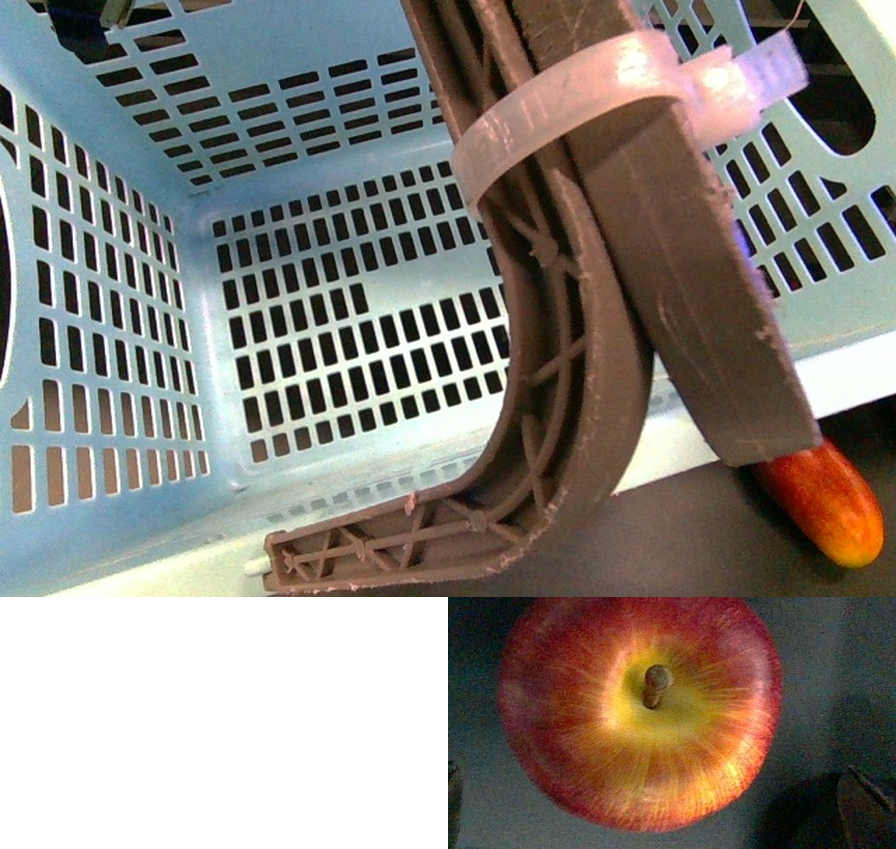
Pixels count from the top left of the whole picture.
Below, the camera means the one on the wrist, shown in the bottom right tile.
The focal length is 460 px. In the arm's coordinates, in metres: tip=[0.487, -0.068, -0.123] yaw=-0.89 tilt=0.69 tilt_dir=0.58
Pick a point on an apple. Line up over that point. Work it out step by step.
Apple: pixel (641, 693)
Going straight down, the gripper lands at: (643, 779)
Offset right in the picture ≈ 0.000 m
Offset up in the picture ≈ 0.021 m
Picture right, in the arm's axes = (cos(yaw), sin(yaw)) = (cos(-0.89), sin(-0.89)) = (0.629, -0.777)
Picture up, in the arm's axes = (-sin(yaw), cos(yaw)) = (0.777, 0.629)
Move = offset right × picture right + offset up × picture up = 0.000 × (0.629, -0.777) + 0.021 × (0.777, 0.629) = (0.016, 0.013) m
Target = tip + move = (0.487, -0.068) + (0.016, 0.013) = (0.503, -0.055) m
Length of the move = √(0.016² + 0.013²) = 0.021 m
Lined up already (within 0.02 m)? 0.021 ≥ 0.02, so no
